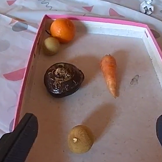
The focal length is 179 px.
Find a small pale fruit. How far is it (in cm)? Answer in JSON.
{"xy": [51, 46], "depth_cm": 24.8}
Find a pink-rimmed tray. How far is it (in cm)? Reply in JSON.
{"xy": [28, 73], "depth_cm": 20.0}
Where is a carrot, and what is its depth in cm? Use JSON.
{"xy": [109, 73], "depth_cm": 23.3}
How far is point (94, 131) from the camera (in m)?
0.187
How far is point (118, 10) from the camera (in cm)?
36.7
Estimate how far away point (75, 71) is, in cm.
21.2
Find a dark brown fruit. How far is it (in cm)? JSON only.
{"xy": [64, 79], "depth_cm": 20.1}
